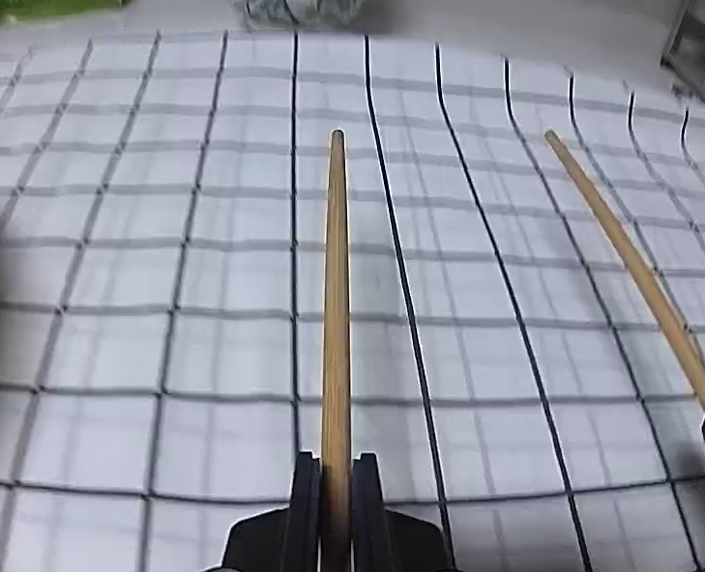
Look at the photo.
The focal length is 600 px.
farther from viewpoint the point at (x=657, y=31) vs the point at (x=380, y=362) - The point at (x=657, y=31).
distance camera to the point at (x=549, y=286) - 26.2 cm.
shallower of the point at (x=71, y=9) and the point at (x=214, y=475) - The point at (x=214, y=475).
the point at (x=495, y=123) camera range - 36.2 cm.
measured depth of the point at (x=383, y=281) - 24.9 cm.
